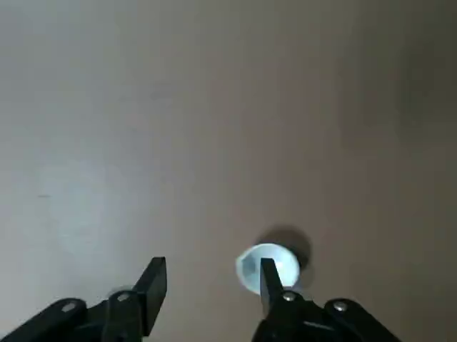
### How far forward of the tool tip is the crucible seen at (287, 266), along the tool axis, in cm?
15.4 cm.

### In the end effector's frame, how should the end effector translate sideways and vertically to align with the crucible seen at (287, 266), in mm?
74 mm right; 72 mm down.

